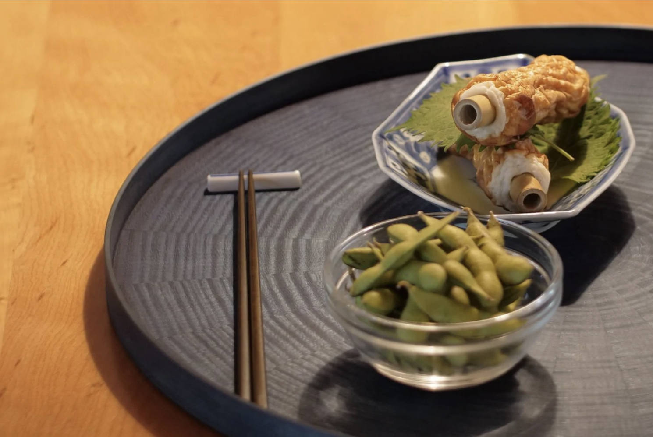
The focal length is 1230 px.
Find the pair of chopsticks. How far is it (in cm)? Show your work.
Pixel: (249, 303)
Edge pixels: (242, 170), (255, 403)
Size in the image = √((255 − 242)² + (403 − 170)²) = 233 px
Physical size ≈ 11.4 cm
Depth = focal length × physical size / size in the image = 1230 × 11.4 / 233 = 60.2 cm
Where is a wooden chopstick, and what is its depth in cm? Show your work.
Pixel: (255, 301)
Edge pixels: (249, 170), (259, 405)
Size in the image = √((259 − 249)² + (405 − 170)²) = 235 px
Physical size ≈ 11.4 cm
Depth = focal length × physical size / size in the image = 1230 × 11.4 / 235 = 59.7 cm
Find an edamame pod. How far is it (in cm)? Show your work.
Pixel: (396, 257)
Edge pixels: (349, 292), (456, 211)
Size in the image = √((456 − 349)² + (292 − 211)²) = 134 px
Physical size ≈ 5.9 cm
Depth = focal length × physical size / size in the image = 1230 × 5.9 / 134 = 54.2 cm
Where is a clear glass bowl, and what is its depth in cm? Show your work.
Pixel: (430, 338)
Edge pixels: (344, 326), (558, 306)
Size in the image = √((558 − 344)² + (326 − 306)²) = 215 px
Physical size ≈ 9.4 cm
Depth = focal length × physical size / size in the image = 1230 × 9.4 / 215 = 53.8 cm
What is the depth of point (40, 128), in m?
0.895
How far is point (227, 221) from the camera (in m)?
0.707
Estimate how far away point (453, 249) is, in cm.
55.6
